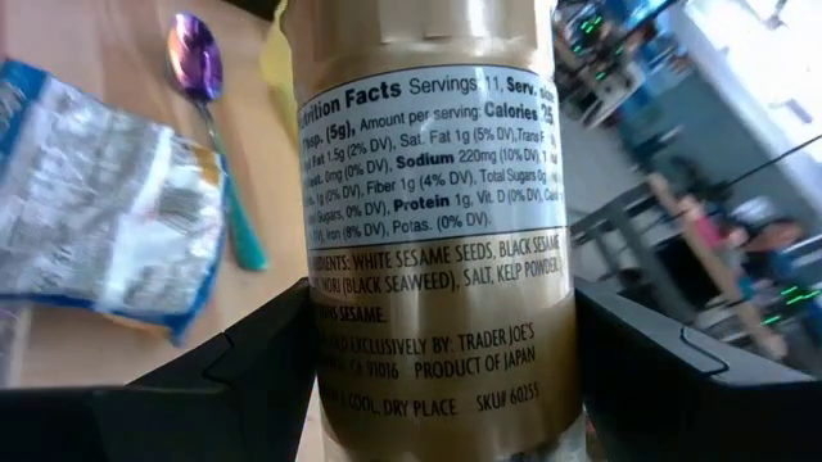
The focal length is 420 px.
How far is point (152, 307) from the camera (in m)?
0.19
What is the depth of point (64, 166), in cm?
18.9
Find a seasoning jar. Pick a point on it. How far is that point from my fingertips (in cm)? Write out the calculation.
Where the fingertips would meet: pixel (449, 298), depth: about 10.9 cm
Seasoning jar: pixel (434, 220), depth: about 7.1 cm
Ahead = object depth - fingertip depth = 7.1 - 10.9 = -3.8 cm
Right of the fingertips: about -0.6 cm
Down from the fingertips: about -2.0 cm
Distance = sqrt(ahead^2 + right^2 + down^2) = sqrt((-3.8)^2 + (-0.6)^2 + (-2.0)^2) = 4.3 cm
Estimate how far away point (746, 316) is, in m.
2.19
